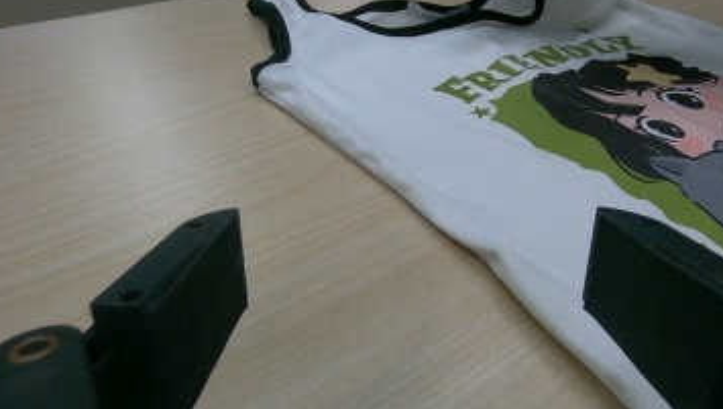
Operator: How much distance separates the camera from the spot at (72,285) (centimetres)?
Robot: 16.4 centimetres
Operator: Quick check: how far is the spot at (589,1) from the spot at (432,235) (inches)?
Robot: 10.9 inches
